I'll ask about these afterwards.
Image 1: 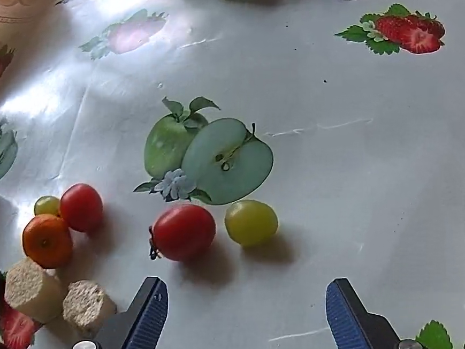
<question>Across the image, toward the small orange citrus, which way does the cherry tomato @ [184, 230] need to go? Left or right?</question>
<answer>left</answer>
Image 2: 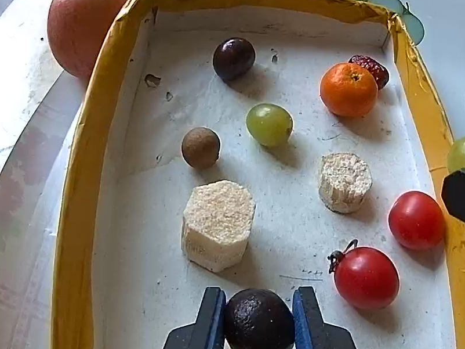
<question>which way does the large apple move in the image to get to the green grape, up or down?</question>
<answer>down</answer>
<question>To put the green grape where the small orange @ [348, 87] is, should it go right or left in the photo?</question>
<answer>right</answer>
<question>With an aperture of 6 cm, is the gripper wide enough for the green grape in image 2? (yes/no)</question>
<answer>yes</answer>
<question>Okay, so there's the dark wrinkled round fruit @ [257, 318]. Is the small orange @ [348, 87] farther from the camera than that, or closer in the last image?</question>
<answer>farther</answer>
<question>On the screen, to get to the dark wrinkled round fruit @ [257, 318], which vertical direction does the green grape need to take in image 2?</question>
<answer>down</answer>
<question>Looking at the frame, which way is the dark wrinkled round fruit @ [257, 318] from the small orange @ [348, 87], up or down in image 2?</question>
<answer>down</answer>
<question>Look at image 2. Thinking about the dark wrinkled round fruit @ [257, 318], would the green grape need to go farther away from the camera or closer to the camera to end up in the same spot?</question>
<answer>closer</answer>
